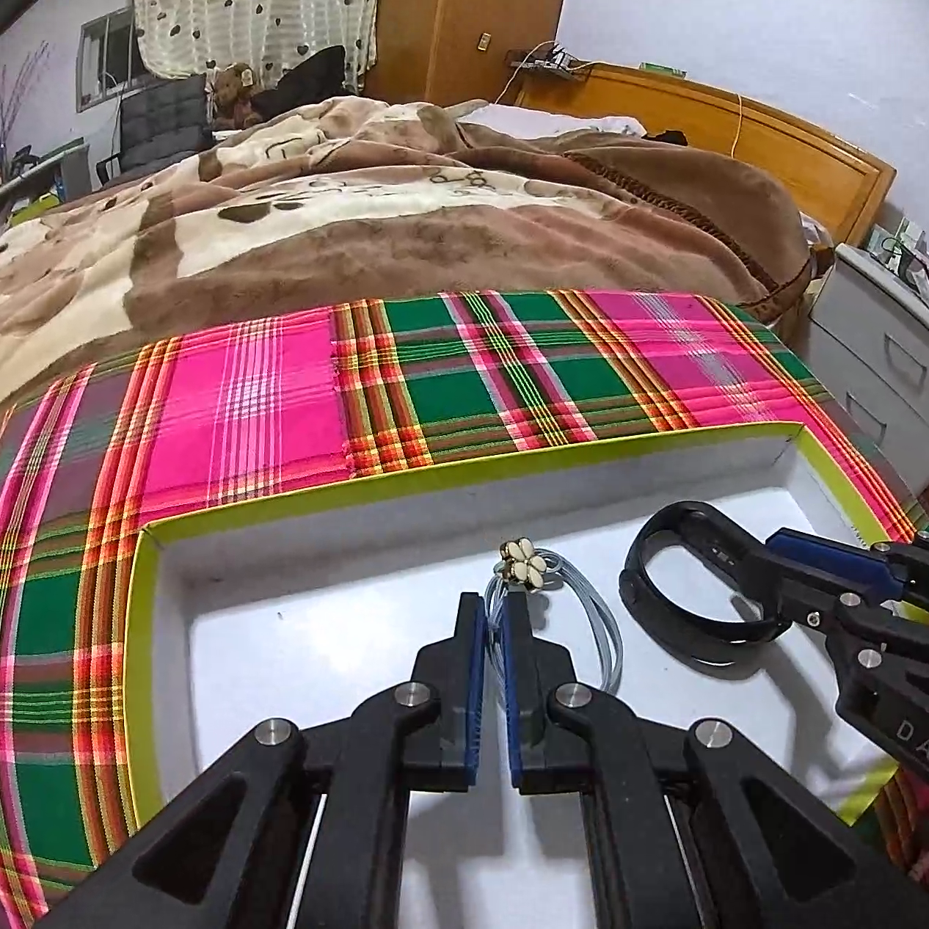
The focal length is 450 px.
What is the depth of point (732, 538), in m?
0.15
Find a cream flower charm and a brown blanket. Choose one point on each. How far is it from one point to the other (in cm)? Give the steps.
Cream flower charm: at (525, 566), depth ≈ 13.9 cm
Brown blanket: at (346, 198), depth ≈ 51.6 cm
Gap in the image plane ≈ 48.8 cm
Depth gap = 51.6 − 13.9 = 37.7 cm
Straight-line distance = √(gap in the image plane² + depth gap²) = √(48.8² + 37.7²) = 61.7 cm
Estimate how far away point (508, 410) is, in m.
0.21
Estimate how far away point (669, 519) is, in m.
0.16
